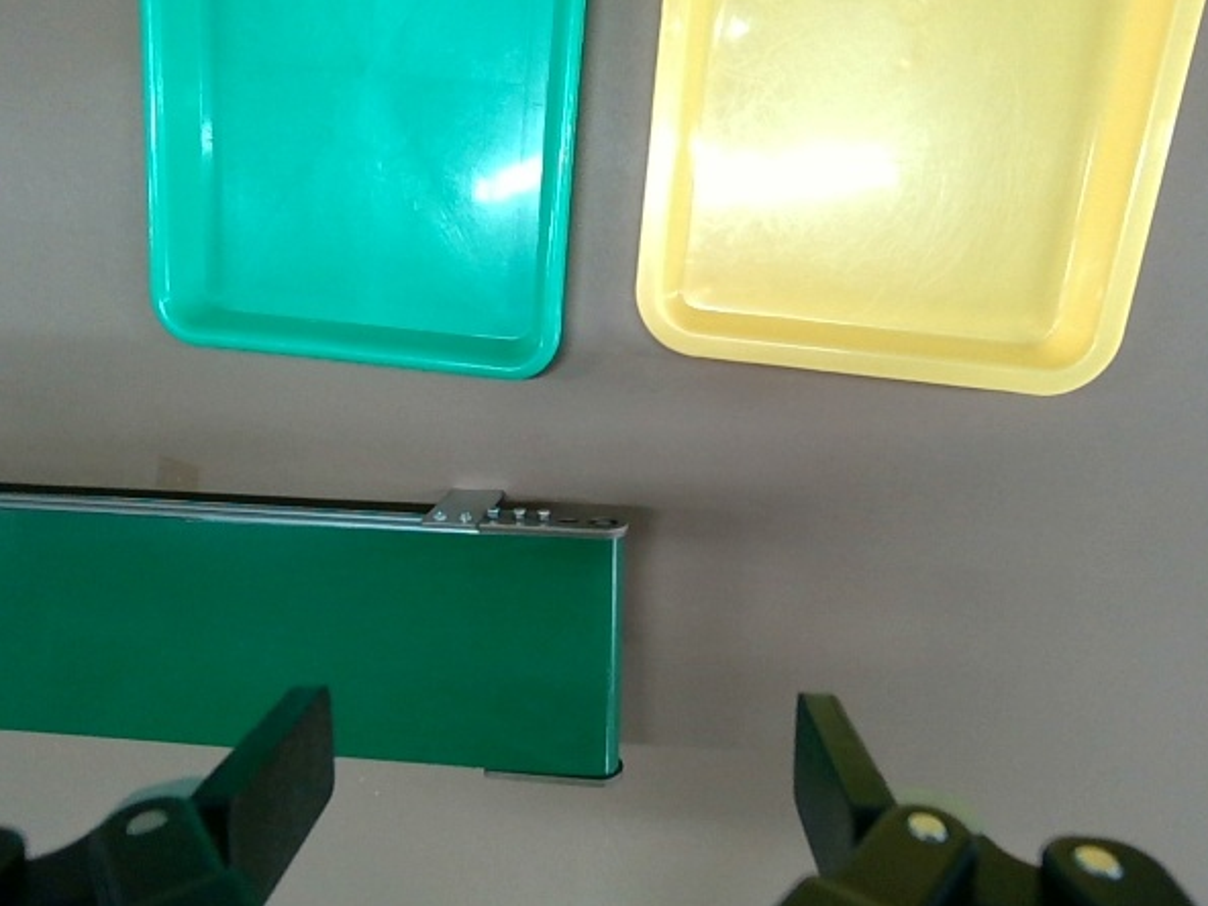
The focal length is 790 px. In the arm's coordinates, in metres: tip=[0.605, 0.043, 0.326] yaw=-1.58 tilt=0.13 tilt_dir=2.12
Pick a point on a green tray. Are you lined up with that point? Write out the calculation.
Green tray: pixel (362, 94)
Where the gripper would land: (658, 423)
Error right in the image ≈ -0.174 m
Error up in the image ≈ 0.196 m
Image right, in the arm's axes = (cos(yaw), sin(yaw)) = (cos(-1.58), sin(-1.58)) = (-0.009, -1.000)
Image up, in the arm's axes = (-sin(yaw), cos(yaw)) = (1.000, -0.009)
Move = error right × image right + error up × image up = -0.174 × (-0.009, -1.000) + 0.196 × (1.000, -0.009) = (0.198, 0.172) m
Goal = tip + move = (0.605, 0.043) + (0.198, 0.172) = (0.803, 0.215) m
Distance to move = √(0.198² + 0.172²) = 0.262 m
Lined up (within 0.02 m)? 0.262 ≥ 0.02, so no
